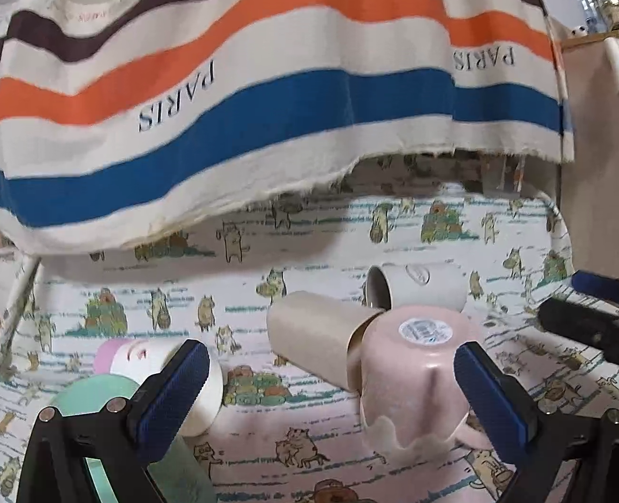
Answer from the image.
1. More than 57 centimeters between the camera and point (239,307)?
No.
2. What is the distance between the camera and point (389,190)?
The range from the camera to point (389,190) is 45.1 centimeters.
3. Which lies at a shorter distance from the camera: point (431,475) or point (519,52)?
Of point (519,52) and point (431,475), the one nearer the lens is point (431,475).
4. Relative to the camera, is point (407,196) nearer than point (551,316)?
No.
